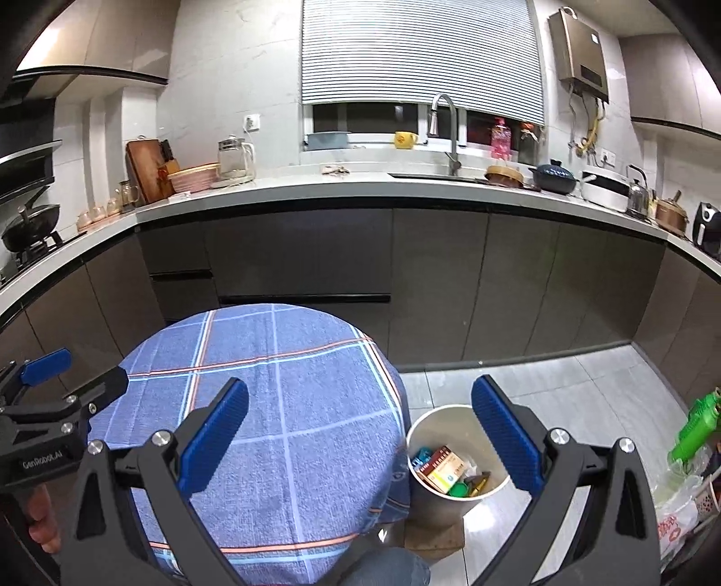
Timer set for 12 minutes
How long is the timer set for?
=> 12 minutes
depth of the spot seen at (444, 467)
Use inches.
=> About 17.9 inches.
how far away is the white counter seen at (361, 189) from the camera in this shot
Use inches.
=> About 31.8 inches.
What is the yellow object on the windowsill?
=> Mug
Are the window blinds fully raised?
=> No, they're mostly lowered
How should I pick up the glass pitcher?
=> Gently, by its handle
